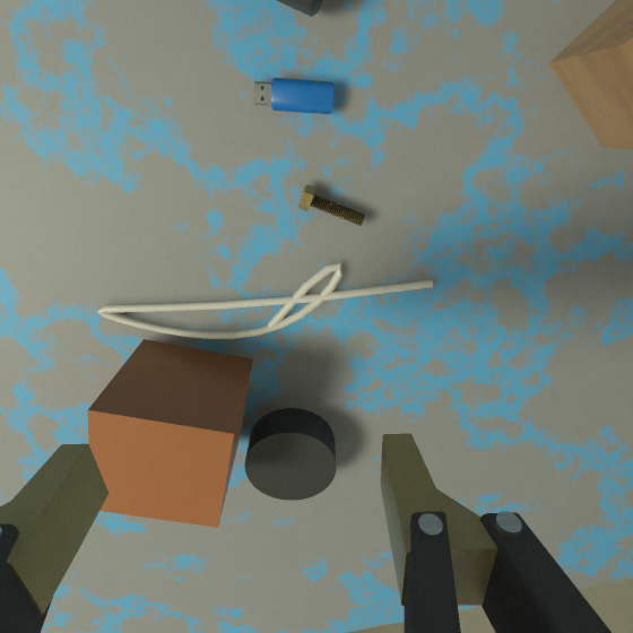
1. Which is further into the scene, the cylinder at (291,454) or the plug at (295,95)?
the cylinder
2. Which one is less deep in the scene, the block at (170,432) or the spot at pixel (380,436)?
the block at (170,432)
3. If you measured from the camera, would the spot at pixel (598,135) or the spot at pixel (336,369) be closer?
the spot at pixel (598,135)
4. So how far away from us is the bolt at (329,207) in this picture, in millimeters?
175 mm
